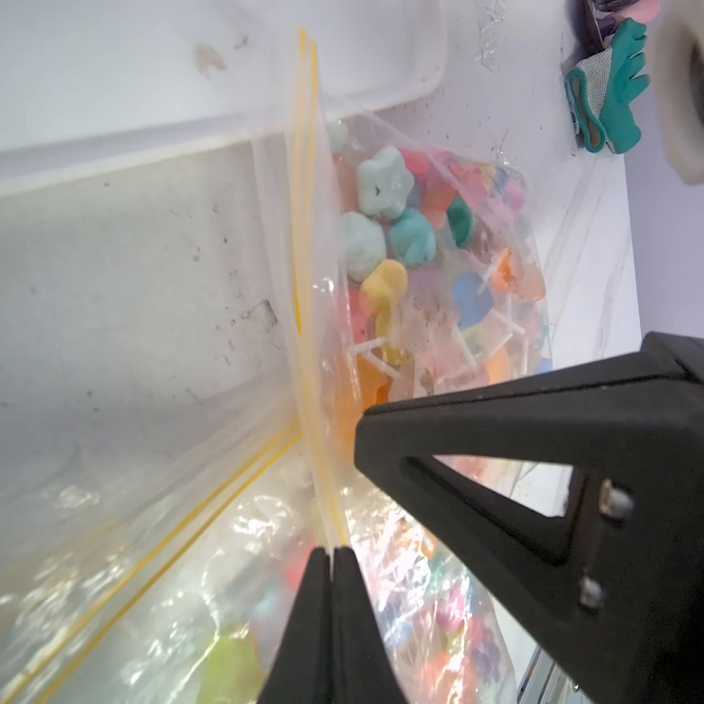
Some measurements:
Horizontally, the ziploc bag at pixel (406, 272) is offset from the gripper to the right.
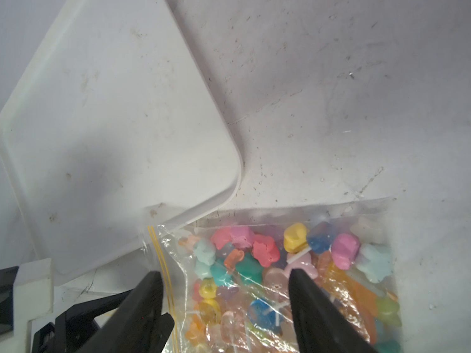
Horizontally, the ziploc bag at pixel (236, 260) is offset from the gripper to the right.
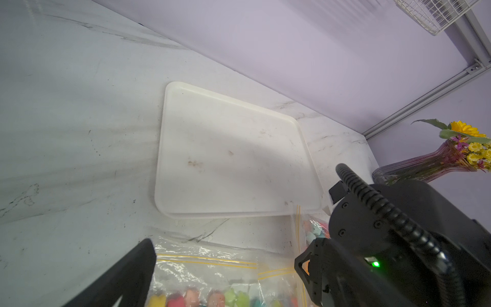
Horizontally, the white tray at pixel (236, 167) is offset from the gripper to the left.
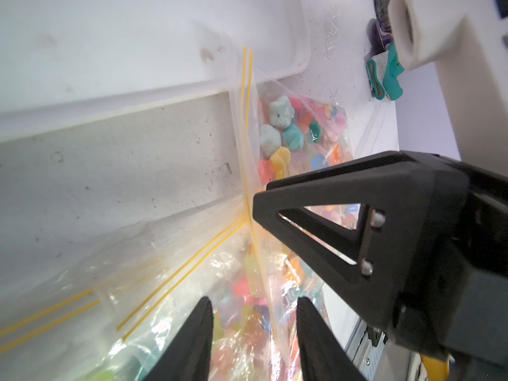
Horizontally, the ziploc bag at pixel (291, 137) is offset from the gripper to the right.
